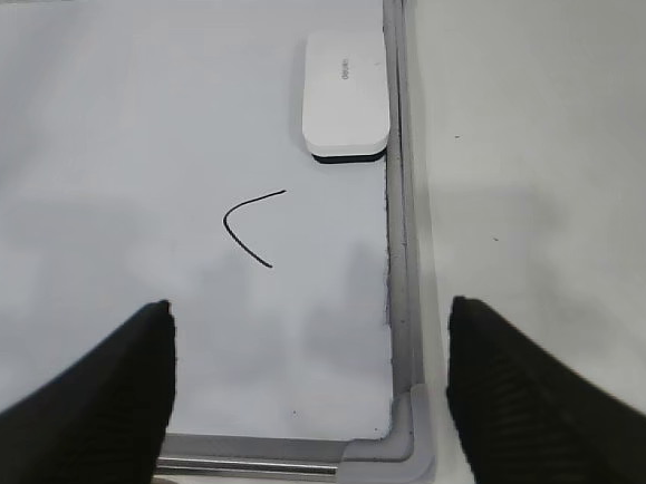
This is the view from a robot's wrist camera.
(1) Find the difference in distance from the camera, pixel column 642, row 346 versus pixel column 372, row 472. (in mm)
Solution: 44
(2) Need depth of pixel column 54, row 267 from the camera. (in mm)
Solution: 354
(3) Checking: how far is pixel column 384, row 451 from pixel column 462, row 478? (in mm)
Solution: 44
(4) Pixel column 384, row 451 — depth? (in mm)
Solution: 275
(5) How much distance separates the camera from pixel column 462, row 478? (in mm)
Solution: 283
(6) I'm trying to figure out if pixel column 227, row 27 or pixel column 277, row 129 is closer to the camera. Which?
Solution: pixel column 277, row 129
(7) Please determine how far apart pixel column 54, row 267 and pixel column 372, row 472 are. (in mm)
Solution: 235
